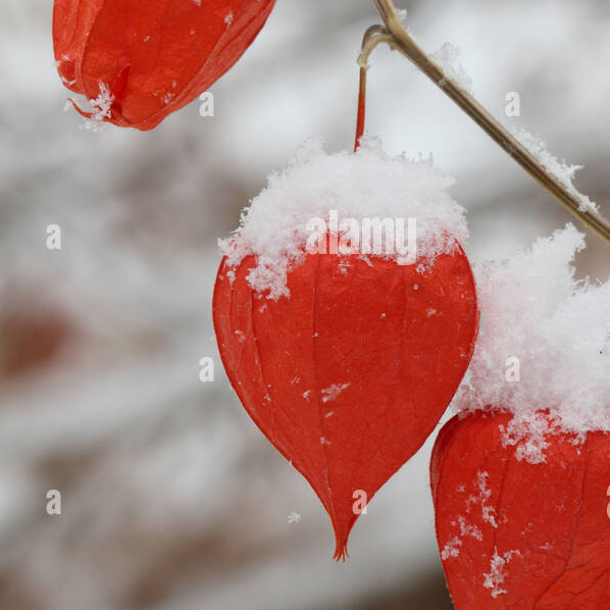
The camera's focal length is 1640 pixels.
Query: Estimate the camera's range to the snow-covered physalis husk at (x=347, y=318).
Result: 22.3 cm.
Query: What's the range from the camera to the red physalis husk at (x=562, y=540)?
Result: 23.5 cm.
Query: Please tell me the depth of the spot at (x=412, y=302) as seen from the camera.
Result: 22.5 cm.
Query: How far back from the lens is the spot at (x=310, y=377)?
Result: 22.5 cm.
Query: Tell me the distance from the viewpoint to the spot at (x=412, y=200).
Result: 23.4 cm.
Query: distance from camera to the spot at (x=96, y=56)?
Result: 23.0 cm.
